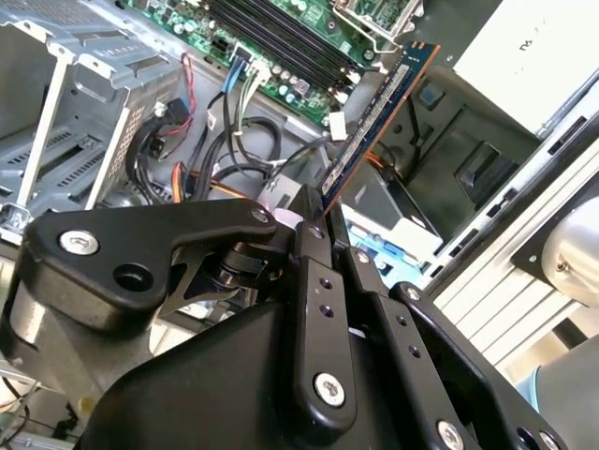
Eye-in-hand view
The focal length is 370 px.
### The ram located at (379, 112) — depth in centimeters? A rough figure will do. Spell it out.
fourteen centimetres

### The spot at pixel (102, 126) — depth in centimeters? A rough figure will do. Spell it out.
thirty-seven centimetres

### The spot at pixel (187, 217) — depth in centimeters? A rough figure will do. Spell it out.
nine centimetres

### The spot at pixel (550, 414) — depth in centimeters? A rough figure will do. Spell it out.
thirty-eight centimetres

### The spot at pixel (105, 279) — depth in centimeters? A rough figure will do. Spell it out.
six centimetres

